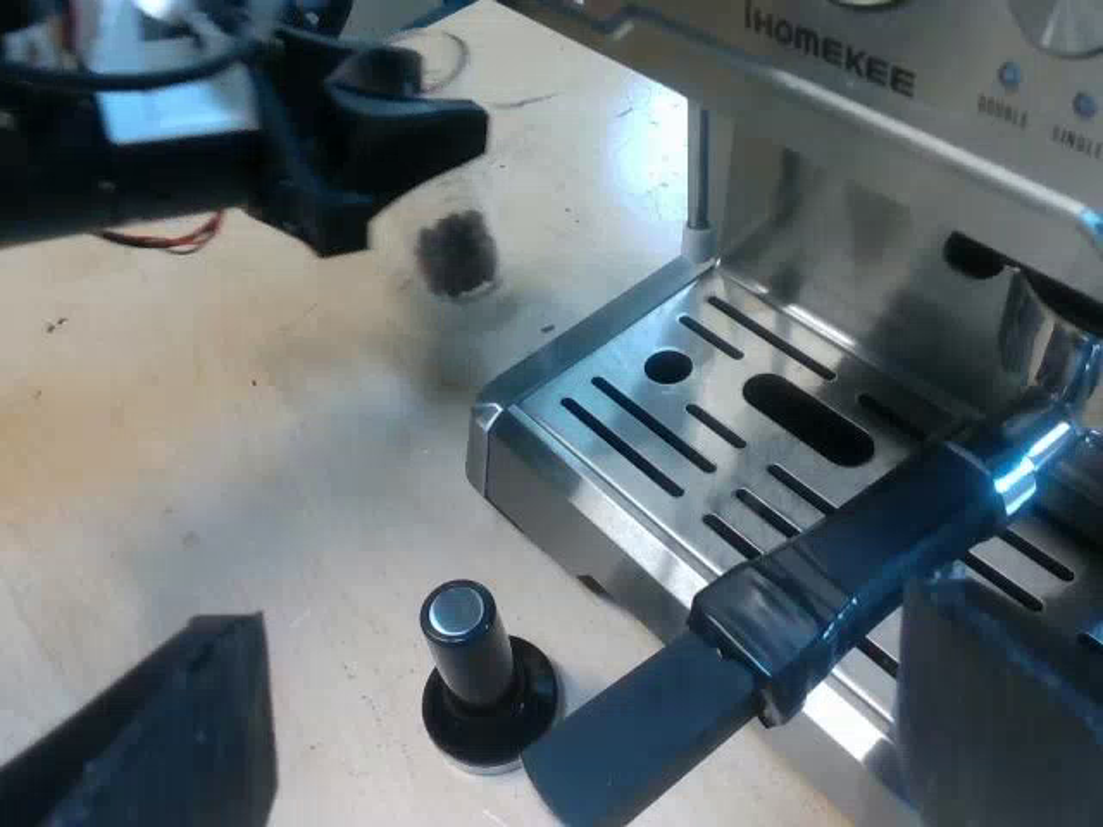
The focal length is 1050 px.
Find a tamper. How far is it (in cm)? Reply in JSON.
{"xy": [469, 662], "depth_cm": 34.0}
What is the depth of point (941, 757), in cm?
10.1
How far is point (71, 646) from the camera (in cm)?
43.1
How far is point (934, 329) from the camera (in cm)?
37.0
